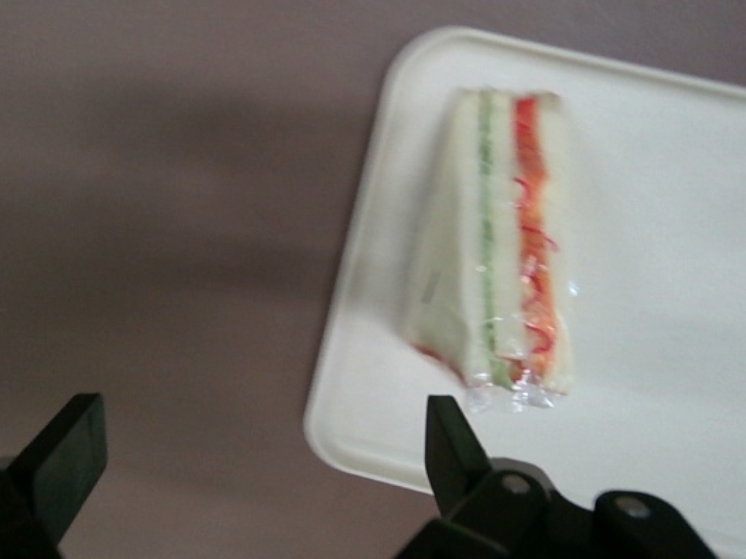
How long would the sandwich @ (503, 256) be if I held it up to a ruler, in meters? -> 0.151
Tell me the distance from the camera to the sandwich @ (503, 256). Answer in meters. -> 0.227
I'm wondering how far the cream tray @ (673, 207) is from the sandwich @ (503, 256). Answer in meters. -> 0.124
